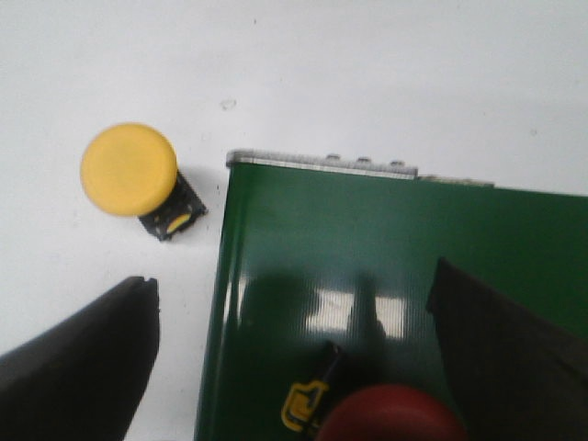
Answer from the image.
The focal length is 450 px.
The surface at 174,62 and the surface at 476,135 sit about 19 cm from each other.
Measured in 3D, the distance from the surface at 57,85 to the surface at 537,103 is 29 cm.
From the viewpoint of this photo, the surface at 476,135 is 27 cm away.
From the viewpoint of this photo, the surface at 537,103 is 27 cm away.
